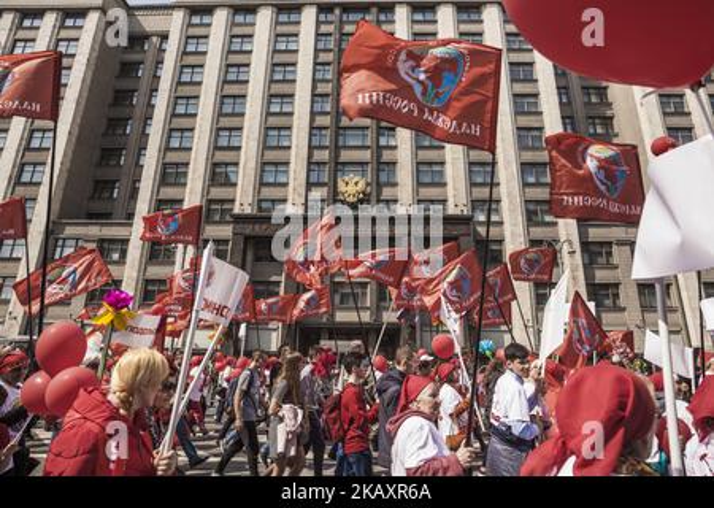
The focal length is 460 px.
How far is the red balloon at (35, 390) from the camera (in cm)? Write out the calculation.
Endpoints: (39, 370), (34, 414)
Real size ≈ 36.5 cm
Size in the image = sqrt((39 - 34)^2 + (414 - 370)^2) = 44 px
Distance = focal length * real size / size in the image = 460 * 36.5 / 44 = 381.6 cm
